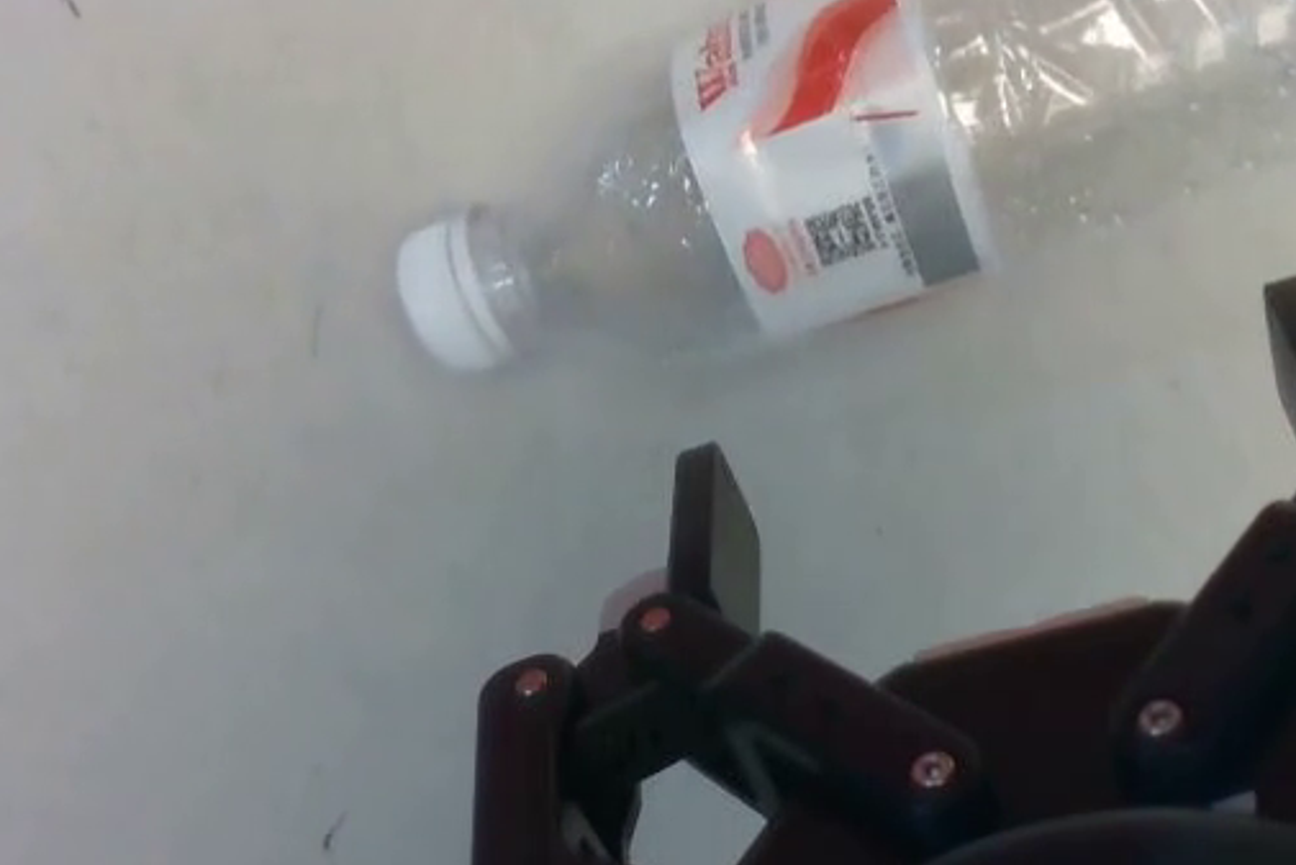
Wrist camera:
Jaw opening for the white cap? Report lengths in inches. Number only.
=> 0.7
